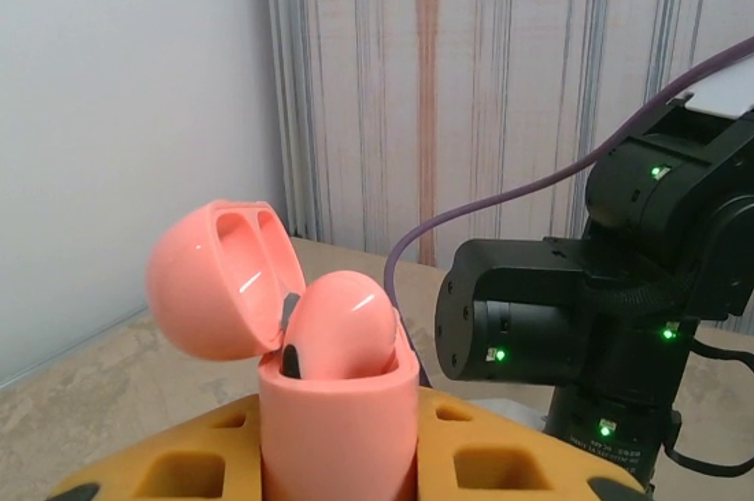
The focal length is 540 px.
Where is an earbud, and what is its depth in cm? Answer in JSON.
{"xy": [340, 334], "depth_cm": 6.8}
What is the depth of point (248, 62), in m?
0.927
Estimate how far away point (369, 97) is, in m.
0.863
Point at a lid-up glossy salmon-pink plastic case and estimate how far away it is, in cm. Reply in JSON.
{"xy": [336, 437], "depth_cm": 6.1}
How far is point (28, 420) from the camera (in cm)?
53.0
